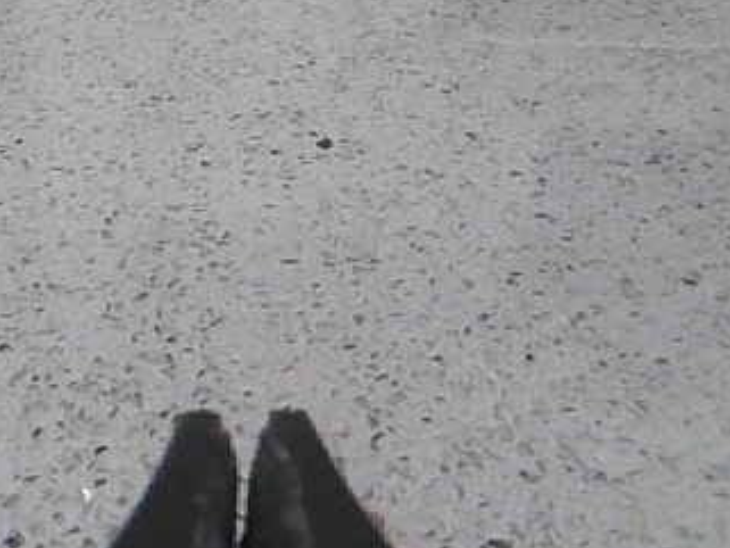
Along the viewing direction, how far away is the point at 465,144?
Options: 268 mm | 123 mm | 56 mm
268 mm
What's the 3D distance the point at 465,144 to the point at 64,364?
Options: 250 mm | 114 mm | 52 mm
114 mm
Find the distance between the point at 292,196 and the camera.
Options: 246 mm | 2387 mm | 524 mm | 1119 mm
246 mm
